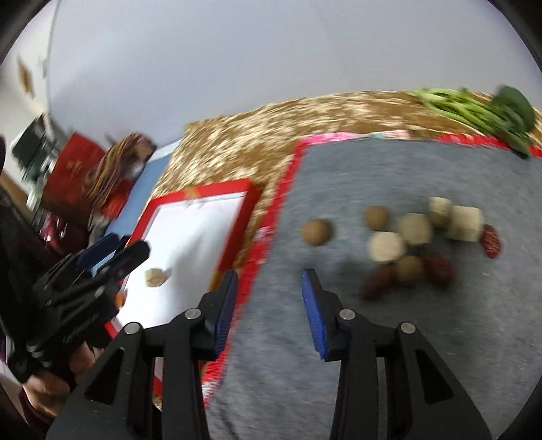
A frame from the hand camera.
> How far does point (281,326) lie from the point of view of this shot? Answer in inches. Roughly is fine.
I'd estimate 6 in.
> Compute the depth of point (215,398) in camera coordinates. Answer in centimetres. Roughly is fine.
Approximately 13 cm.
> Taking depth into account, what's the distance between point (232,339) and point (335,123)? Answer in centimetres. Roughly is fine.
roughly 27 cm
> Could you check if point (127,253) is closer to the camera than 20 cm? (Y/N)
Y
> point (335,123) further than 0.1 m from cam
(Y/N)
Y
